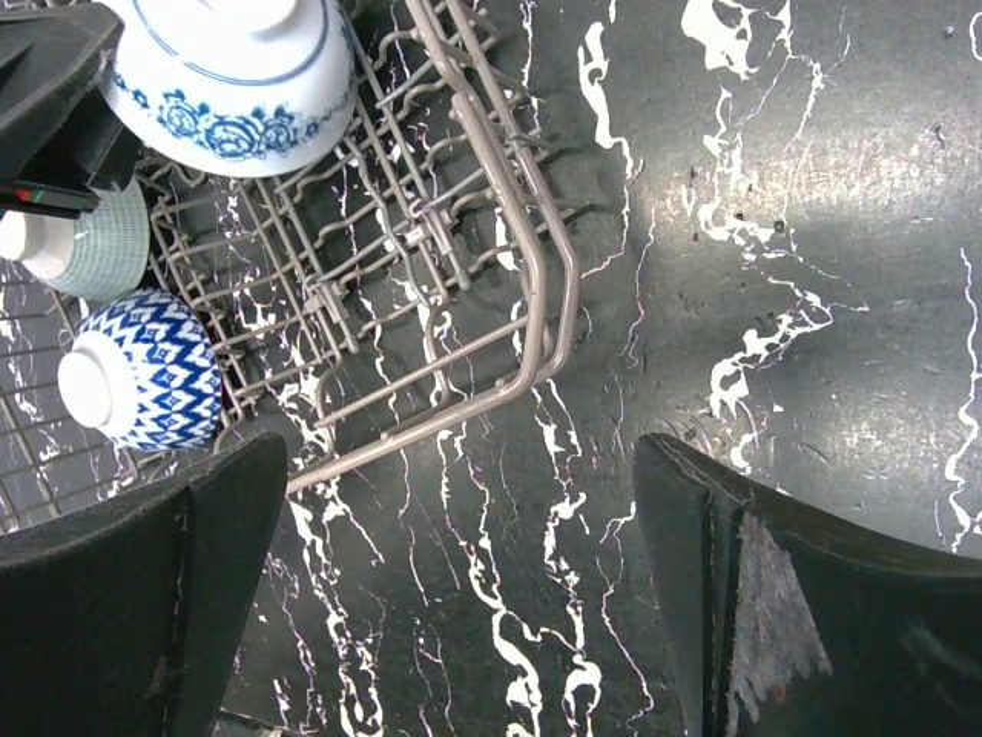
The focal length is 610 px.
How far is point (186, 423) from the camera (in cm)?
37.3
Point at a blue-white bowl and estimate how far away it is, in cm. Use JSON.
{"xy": [138, 376], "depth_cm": 36.2}
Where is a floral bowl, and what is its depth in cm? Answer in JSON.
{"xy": [240, 88], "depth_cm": 24.1}
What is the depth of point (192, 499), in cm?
10.0
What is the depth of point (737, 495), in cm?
9.9
